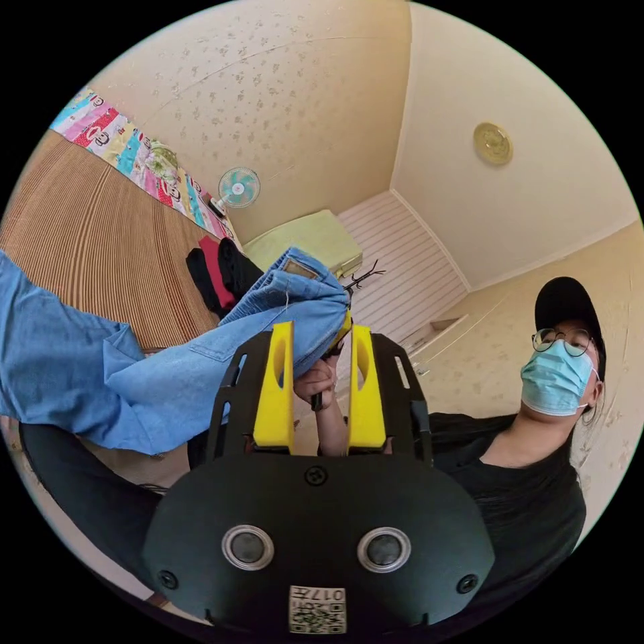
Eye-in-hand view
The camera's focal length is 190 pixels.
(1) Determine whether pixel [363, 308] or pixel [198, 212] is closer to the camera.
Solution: Closer: pixel [198, 212]
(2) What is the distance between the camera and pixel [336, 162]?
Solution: Estimated at 1.83 metres.
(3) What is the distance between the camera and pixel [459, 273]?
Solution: 2.75 metres or so.
